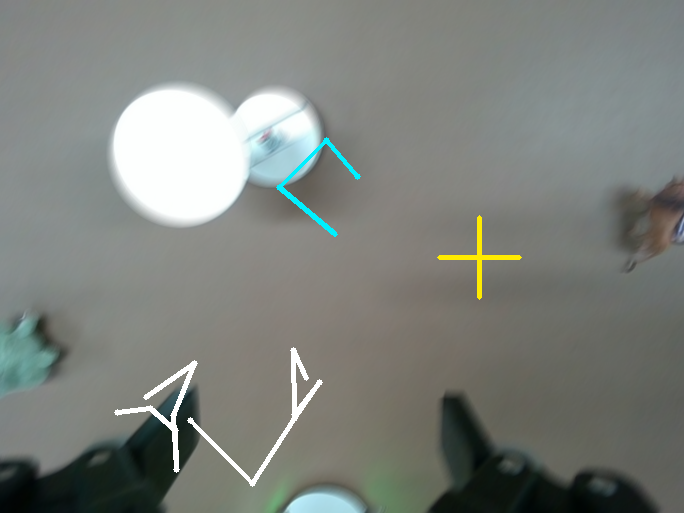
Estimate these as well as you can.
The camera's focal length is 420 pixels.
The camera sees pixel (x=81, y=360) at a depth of 65.1 cm.
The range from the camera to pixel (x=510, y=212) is 57.6 cm.
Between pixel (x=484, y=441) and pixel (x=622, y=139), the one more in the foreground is pixel (x=484, y=441).
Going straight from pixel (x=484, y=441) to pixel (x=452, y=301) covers 50.2 cm.
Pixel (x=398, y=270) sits 60.0 cm from the camera.
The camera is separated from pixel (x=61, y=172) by 58.8 cm.
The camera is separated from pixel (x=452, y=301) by 60.6 cm.
